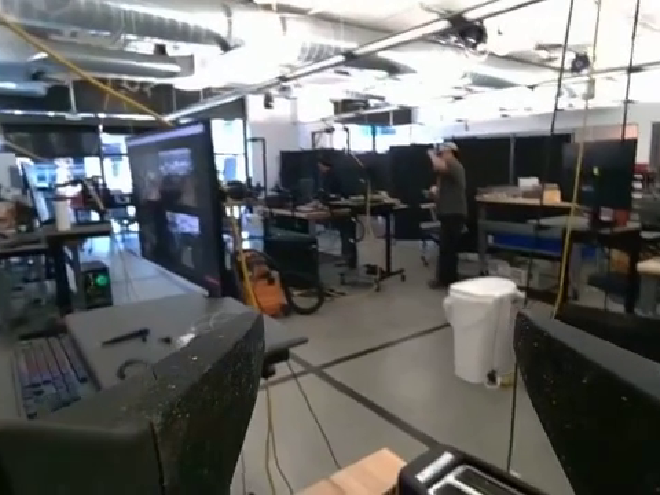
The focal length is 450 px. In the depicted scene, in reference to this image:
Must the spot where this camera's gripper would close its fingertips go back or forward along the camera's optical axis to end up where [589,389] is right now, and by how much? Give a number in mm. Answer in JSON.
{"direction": "back", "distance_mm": 32}

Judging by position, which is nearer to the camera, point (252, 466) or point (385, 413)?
point (252, 466)

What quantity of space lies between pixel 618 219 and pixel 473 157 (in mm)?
3003

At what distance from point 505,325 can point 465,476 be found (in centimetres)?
259.5

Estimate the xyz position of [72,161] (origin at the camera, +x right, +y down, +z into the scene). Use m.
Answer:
(-2.829, -0.946, 5.053)

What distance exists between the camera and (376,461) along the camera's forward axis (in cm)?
85.8

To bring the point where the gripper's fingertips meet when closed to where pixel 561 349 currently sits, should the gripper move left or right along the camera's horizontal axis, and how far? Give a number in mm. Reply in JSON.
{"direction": "right", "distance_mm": 29}

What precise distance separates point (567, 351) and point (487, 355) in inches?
123.91

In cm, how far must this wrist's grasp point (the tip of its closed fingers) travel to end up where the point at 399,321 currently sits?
426.6

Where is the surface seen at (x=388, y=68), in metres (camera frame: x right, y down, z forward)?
(0.714, -2.172, 5.393)

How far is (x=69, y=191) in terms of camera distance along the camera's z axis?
3.729 meters

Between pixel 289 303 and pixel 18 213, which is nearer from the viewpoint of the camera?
pixel 18 213

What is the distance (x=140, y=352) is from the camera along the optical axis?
1.057 m

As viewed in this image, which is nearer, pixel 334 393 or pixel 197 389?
pixel 197 389

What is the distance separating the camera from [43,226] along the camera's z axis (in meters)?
3.505

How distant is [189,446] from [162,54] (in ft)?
19.825

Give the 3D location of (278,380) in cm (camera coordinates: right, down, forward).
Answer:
(-35.8, 93.5, 316.7)

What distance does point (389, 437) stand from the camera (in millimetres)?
2432

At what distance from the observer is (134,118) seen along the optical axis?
5.236 metres

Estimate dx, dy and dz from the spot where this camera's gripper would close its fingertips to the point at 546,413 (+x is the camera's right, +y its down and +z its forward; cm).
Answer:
(2.9, 1.5, -1.8)

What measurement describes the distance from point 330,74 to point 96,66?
2.673m

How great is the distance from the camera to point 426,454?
623mm

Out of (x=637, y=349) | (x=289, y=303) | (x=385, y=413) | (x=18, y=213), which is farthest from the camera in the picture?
(x=289, y=303)

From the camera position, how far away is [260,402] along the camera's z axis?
287.4 cm

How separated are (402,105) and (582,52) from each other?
7.032 ft

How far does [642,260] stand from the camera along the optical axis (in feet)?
8.268

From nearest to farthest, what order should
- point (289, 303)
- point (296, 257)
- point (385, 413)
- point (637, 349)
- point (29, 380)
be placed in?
1. point (29, 380)
2. point (637, 349)
3. point (385, 413)
4. point (289, 303)
5. point (296, 257)
